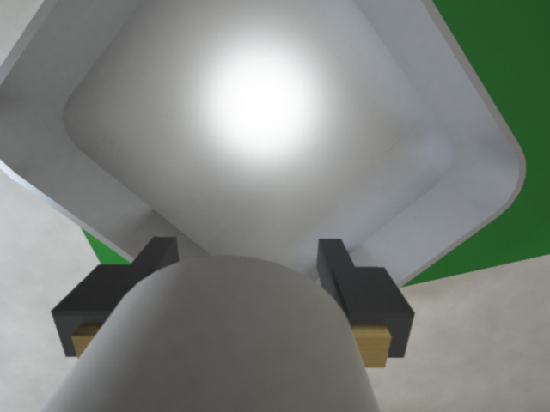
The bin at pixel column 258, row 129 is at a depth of 9.6 in.
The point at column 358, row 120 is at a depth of 9.6 in.
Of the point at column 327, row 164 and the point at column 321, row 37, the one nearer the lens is the point at column 321, row 37.
